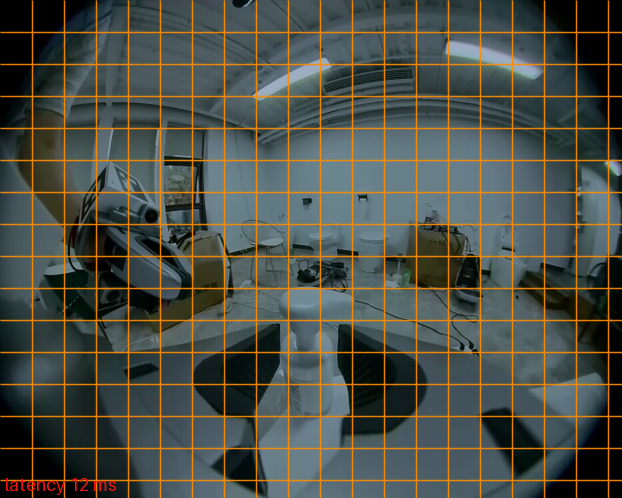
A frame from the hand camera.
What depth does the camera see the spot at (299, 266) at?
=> ~7.0 ft.
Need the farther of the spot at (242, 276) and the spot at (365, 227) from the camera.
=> The spot at (365, 227).
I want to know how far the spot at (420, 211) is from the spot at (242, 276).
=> ~9.0 ft.
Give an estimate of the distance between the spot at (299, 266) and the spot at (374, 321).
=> ~4.4 ft.
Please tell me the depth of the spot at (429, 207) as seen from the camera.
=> ~5.1 ft.
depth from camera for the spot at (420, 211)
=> ~6.2 ft.
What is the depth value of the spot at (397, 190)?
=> ~6.5 ft.
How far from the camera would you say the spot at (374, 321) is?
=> ~3.3 ft.
